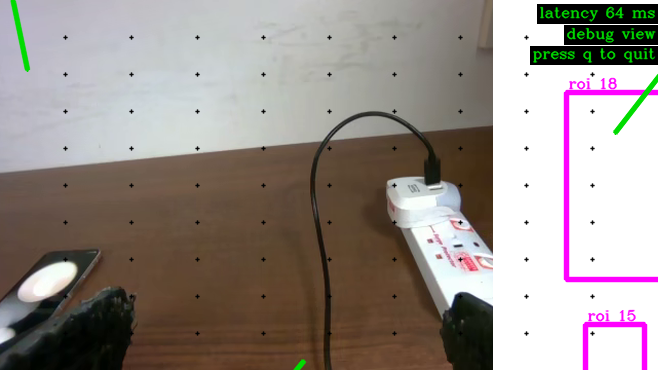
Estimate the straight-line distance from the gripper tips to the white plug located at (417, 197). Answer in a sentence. Right now, the white plug located at (417, 197) is 10.8 inches from the gripper tips.
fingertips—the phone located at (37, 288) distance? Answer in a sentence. Measured at the fingertips, my distance to the phone located at (37, 288) is 14.7 inches.
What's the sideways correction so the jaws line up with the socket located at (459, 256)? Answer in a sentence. For the fingers to line up with the socket located at (459, 256), the hand should shift 6.0 inches to the right.
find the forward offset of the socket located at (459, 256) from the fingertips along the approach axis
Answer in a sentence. Projected onto the approach axis, the distance from the fingertips to the socket located at (459, 256) comes to 7.0 inches.
